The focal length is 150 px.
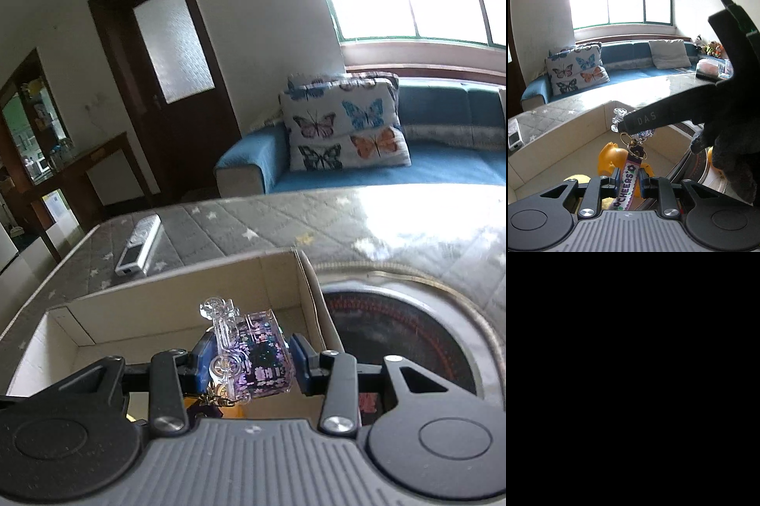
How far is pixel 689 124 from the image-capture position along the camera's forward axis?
0.347 m

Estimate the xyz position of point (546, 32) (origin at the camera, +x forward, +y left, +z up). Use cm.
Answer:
(124.6, 105.0, 118.0)

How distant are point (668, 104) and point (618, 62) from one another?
1.850 meters

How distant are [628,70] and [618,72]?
14.6cm

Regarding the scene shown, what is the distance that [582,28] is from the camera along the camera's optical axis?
6.126 feet

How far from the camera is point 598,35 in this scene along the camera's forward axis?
202.0cm

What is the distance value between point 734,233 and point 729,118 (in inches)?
3.00

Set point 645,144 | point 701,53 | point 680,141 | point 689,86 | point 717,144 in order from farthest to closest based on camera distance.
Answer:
point 701,53 > point 689,86 > point 645,144 > point 680,141 > point 717,144

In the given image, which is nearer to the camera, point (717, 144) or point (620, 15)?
point (717, 144)

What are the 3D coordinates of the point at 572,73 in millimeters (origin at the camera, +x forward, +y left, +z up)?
(1340, 637, 554)

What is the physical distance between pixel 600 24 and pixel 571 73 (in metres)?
1.441

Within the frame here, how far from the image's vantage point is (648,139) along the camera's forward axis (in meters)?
0.277

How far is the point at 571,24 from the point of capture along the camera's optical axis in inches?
53.54

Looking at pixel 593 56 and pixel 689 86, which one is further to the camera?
pixel 593 56

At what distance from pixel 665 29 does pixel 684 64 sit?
1.207 metres

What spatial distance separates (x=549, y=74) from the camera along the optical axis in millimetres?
1284

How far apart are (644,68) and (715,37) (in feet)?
4.619

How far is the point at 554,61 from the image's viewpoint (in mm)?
1241

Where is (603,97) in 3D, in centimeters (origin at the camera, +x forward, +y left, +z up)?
(46.7, 10.1, 9.7)

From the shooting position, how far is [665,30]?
8.033ft

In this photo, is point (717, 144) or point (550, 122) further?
point (550, 122)

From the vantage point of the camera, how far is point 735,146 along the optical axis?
89mm

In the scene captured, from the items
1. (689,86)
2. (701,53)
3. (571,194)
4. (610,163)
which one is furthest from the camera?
(701,53)
